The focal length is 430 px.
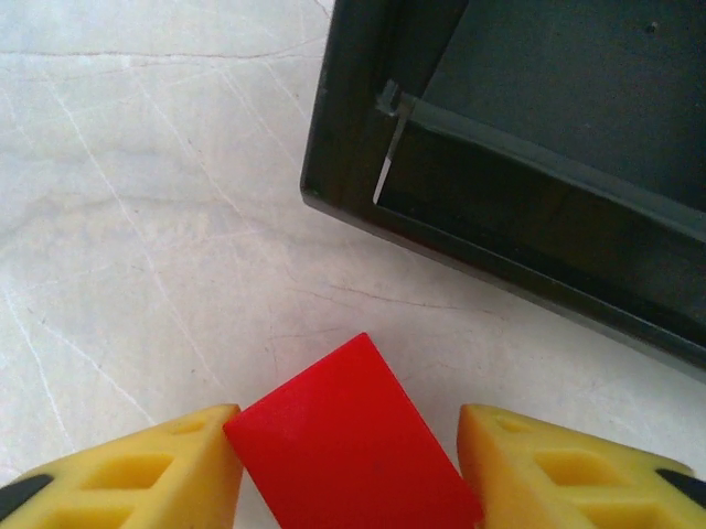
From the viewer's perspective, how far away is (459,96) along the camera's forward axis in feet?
0.391

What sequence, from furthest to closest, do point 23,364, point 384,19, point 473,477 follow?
1. point 23,364
2. point 473,477
3. point 384,19

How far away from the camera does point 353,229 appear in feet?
0.380

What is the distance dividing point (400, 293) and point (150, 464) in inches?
2.66

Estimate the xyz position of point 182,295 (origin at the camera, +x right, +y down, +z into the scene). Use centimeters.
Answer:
(-4.3, 0.8, 11.4)

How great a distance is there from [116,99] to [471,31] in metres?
0.104

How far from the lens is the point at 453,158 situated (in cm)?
7.6

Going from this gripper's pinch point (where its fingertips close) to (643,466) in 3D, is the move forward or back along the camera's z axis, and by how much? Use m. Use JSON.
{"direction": "back", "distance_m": 0.029}

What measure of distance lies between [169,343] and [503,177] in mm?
90

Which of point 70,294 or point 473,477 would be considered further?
point 70,294

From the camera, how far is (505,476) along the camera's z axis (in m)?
0.067

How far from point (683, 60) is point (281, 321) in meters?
0.130

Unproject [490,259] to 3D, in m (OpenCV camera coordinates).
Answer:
(0.028, -0.001, 0.084)

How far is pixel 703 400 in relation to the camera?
4.16 inches

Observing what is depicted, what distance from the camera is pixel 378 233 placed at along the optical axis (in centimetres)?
8.8

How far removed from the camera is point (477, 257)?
84mm

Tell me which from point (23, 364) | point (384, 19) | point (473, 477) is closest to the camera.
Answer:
point (384, 19)

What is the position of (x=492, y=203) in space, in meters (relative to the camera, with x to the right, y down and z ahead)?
(0.027, -0.011, 0.079)

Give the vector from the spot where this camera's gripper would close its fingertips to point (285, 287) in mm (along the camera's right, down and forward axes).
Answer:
(-17, -30, 21)

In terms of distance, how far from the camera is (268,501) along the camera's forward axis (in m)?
0.077

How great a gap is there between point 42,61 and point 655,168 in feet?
0.577

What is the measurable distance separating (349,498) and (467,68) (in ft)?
0.364

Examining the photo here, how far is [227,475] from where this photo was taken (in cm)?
8.2

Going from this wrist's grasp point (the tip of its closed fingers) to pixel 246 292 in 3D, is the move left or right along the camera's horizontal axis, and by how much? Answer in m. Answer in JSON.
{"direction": "left", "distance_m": 0.027}

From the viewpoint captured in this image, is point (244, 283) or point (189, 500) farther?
point (244, 283)

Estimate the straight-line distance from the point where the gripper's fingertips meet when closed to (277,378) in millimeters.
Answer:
26
